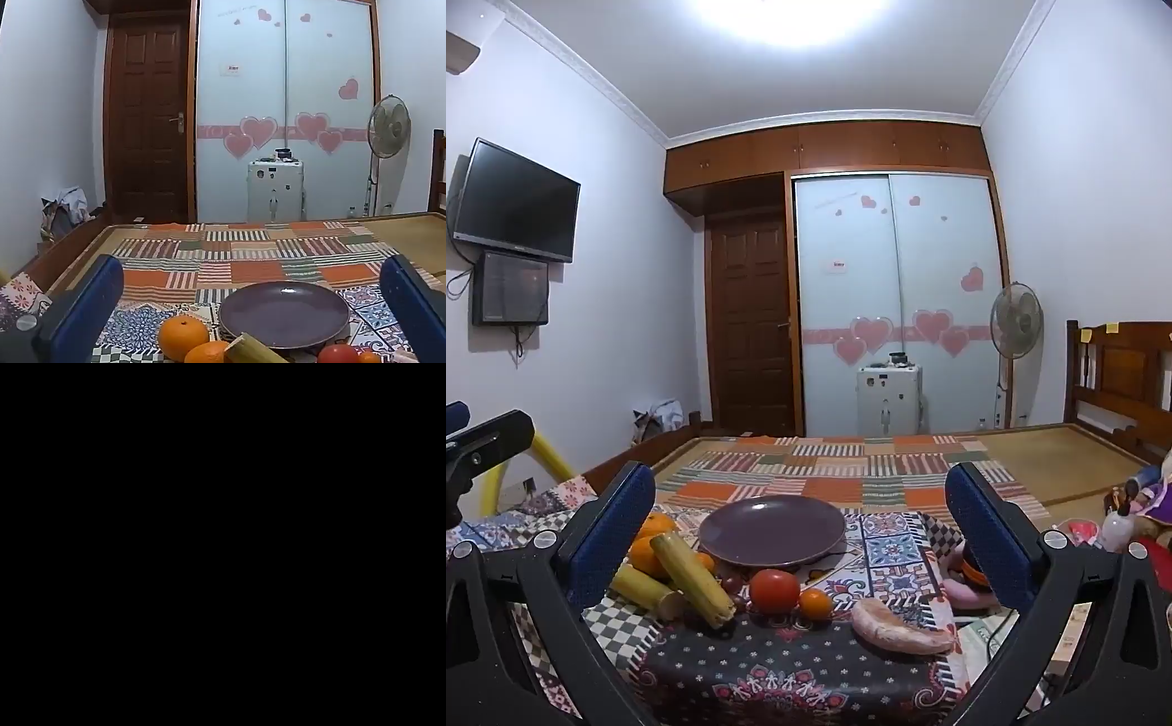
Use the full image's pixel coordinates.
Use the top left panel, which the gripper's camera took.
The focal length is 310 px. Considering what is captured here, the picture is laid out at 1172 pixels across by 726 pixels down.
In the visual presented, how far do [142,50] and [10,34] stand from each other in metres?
1.586

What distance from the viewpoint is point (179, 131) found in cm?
286.9

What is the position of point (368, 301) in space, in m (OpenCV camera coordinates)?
(0.249, 0.213, 0.469)

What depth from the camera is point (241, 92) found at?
89.96 inches

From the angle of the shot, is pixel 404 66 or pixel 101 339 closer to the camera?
pixel 101 339

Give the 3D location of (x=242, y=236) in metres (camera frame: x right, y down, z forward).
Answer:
(0.086, 0.250, 1.391)

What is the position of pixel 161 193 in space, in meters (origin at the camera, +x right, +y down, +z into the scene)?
(-0.601, 0.115, 2.953)

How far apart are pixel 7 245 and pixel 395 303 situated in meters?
1.842

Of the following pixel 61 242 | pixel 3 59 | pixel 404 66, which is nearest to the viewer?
pixel 61 242

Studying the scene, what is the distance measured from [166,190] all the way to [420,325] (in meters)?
2.933

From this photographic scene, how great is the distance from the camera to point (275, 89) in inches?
89.86

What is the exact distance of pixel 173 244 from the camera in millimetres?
1290

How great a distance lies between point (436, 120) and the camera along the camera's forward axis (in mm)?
1577

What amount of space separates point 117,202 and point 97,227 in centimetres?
168.2

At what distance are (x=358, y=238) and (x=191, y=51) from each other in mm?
1764

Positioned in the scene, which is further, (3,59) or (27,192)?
(27,192)

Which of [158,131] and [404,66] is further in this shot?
[158,131]

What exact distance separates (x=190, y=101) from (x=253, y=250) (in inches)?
54.03

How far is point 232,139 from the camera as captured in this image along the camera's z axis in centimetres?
233.9

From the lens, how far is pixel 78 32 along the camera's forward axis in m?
2.239

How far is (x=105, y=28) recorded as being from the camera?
2.706 m

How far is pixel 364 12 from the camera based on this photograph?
7.139ft

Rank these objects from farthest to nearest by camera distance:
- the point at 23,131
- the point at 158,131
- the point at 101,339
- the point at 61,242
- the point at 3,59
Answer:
the point at 158,131 > the point at 23,131 > the point at 3,59 > the point at 61,242 > the point at 101,339
